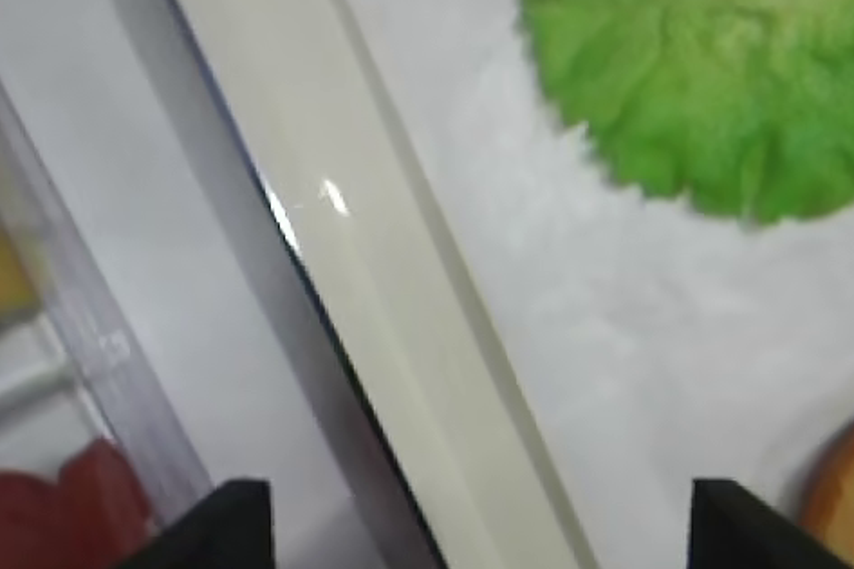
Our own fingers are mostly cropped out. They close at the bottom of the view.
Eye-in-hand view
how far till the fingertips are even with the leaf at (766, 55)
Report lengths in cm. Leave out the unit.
11.6
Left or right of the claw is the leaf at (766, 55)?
right
